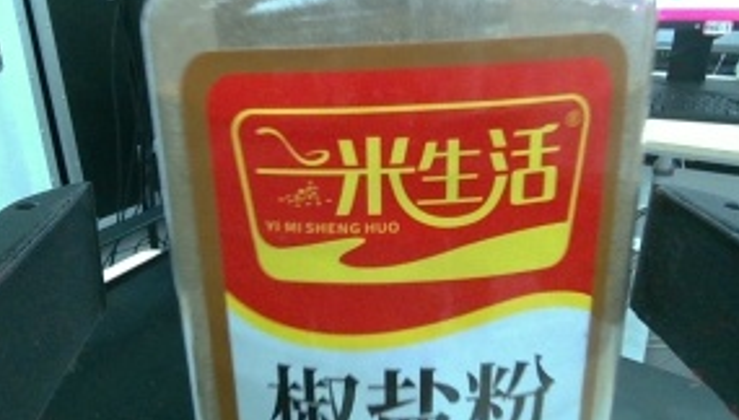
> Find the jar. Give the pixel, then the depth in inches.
column 400, row 198, 3 inches
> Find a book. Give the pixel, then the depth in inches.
I don't see the book anywhere in the frame.
